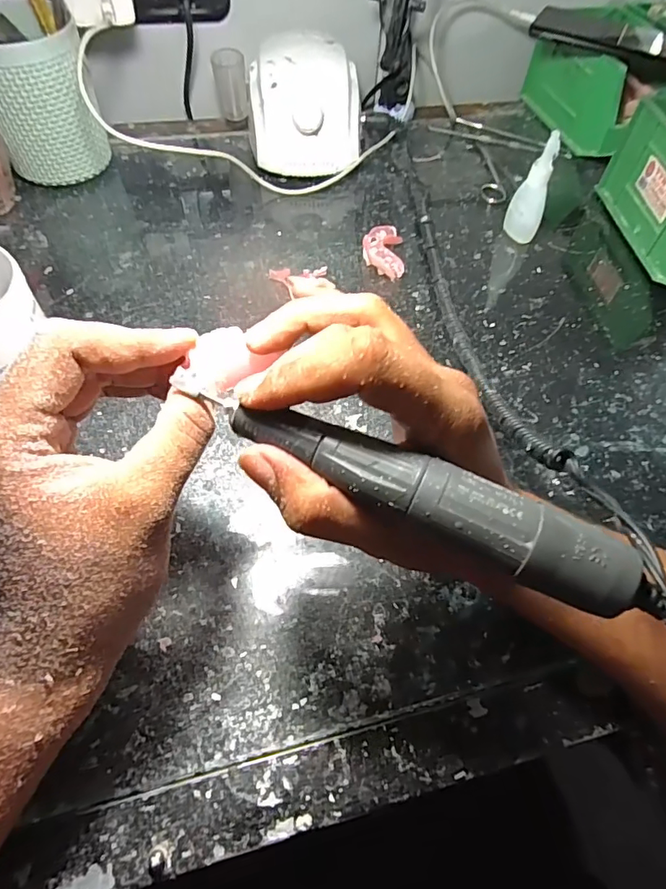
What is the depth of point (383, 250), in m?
0.415
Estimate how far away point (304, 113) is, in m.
0.432
